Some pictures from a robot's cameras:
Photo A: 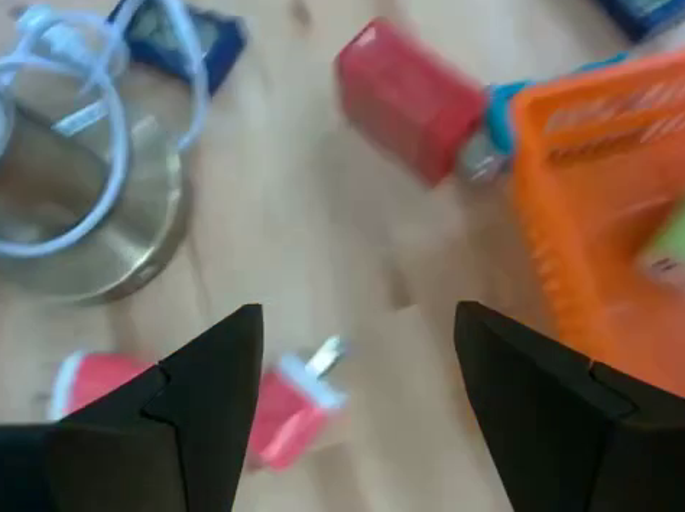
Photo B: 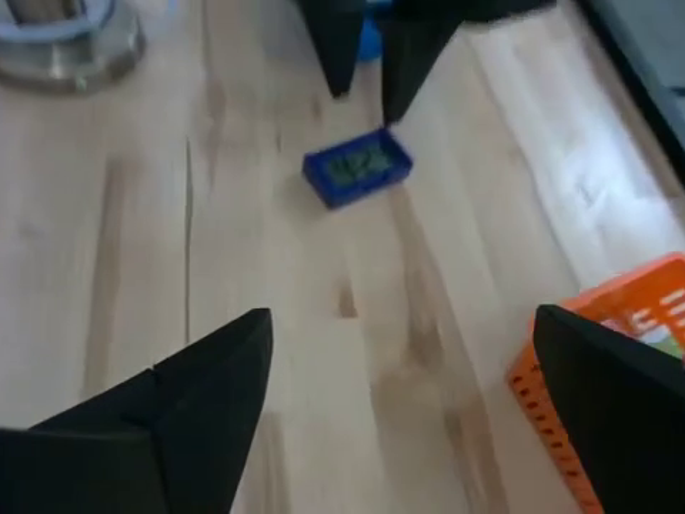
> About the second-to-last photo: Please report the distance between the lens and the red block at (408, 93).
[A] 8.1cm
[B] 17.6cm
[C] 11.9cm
B
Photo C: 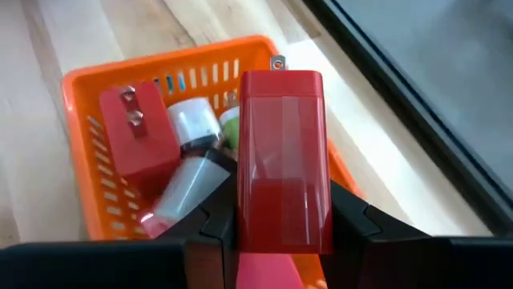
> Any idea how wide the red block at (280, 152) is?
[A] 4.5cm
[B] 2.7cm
B
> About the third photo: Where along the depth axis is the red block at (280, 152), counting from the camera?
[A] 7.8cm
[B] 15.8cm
A
